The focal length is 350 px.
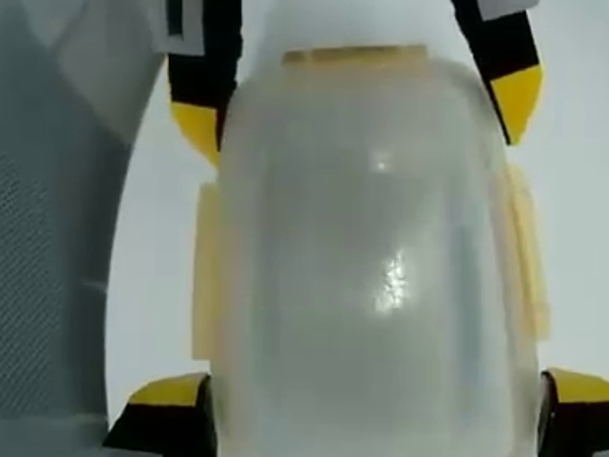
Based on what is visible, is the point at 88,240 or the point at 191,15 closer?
the point at 191,15

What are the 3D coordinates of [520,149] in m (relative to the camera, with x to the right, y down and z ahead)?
(0.131, -0.048, 0.182)

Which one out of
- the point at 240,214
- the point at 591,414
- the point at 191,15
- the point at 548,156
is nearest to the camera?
the point at 591,414

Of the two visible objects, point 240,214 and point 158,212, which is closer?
point 240,214

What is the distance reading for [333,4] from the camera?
0.801 ft

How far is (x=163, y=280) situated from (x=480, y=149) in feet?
0.611

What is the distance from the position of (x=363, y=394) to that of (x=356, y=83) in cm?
12.0

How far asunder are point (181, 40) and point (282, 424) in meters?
0.138

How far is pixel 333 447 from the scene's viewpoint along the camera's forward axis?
0.341 ft

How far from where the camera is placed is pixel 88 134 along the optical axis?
0.778ft

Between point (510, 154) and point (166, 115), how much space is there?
238 millimetres

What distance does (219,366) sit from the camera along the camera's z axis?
0.377ft

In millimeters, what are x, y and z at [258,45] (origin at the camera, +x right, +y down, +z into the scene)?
(-40, -138, 242)

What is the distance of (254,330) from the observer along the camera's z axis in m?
0.119

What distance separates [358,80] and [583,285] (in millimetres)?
168

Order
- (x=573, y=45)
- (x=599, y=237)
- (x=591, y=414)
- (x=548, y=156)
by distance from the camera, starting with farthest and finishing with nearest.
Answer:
1. (x=573, y=45)
2. (x=548, y=156)
3. (x=599, y=237)
4. (x=591, y=414)

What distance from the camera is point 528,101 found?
10.0cm

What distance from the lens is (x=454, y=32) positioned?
0.710 feet

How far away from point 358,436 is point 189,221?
15.5 cm

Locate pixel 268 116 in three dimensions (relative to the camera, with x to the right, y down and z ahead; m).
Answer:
(-0.016, -0.045, 0.139)

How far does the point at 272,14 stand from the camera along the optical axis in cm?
25.2

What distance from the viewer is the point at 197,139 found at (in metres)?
0.148

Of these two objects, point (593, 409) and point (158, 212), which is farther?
point (158, 212)
